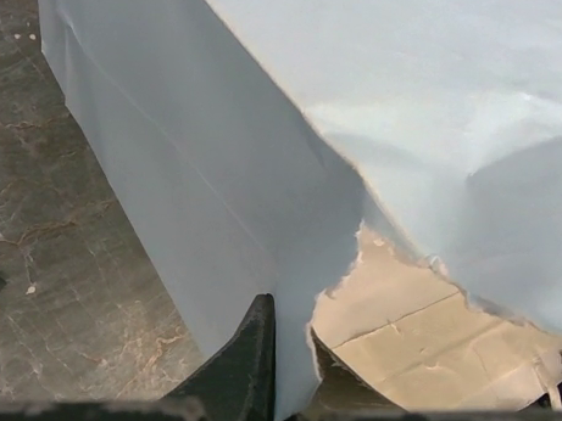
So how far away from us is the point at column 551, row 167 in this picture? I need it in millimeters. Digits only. 117
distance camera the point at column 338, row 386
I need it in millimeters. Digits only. 81
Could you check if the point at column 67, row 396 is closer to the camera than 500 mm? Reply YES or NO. YES
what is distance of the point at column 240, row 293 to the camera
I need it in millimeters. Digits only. 159
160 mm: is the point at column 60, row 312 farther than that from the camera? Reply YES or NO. YES
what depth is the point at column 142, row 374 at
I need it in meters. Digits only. 0.309
